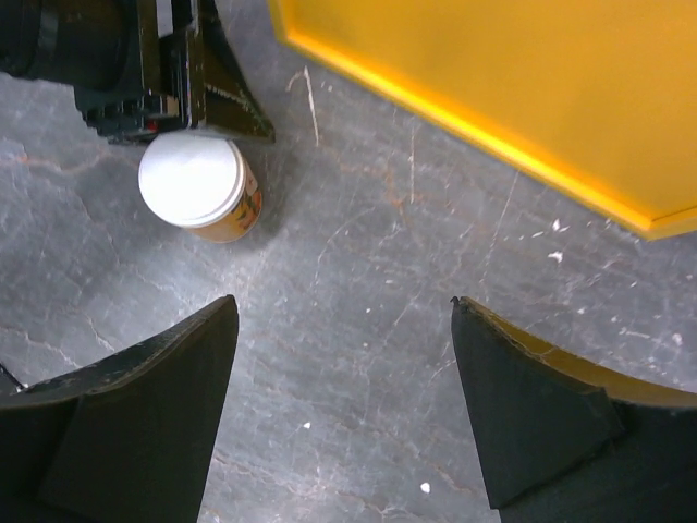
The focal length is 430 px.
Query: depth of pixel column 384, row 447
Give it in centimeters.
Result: Around 31.4 centimeters.
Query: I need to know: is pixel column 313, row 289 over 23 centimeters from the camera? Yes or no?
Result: yes
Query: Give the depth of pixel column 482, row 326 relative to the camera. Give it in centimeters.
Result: The depth is 11.6 centimeters.
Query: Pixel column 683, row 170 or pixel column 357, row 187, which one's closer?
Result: It looks like pixel column 683, row 170 is nearer.
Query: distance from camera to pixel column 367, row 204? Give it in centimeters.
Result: I'd estimate 33.8 centimeters.
